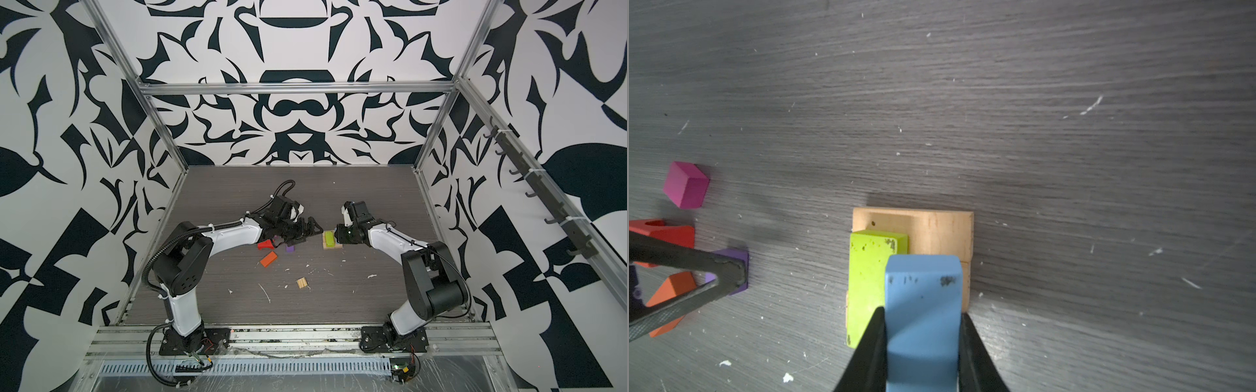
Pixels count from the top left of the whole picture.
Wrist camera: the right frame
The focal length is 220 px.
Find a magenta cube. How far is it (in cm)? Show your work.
Location: (684, 185)
Edges: (679, 207), (693, 163)
Span in the image = sqrt((693 - 679)^2 + (207 - 163)^2) = 46 px
Physical span ≈ 3.9 cm
Depth = focal length * physical span / span in the image = 220 * 3.9 / 46 = 18.7 cm
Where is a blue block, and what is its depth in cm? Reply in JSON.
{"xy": [922, 291], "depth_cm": 8.0}
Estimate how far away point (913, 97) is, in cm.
14.1
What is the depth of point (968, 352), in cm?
7.3
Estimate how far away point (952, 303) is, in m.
0.080
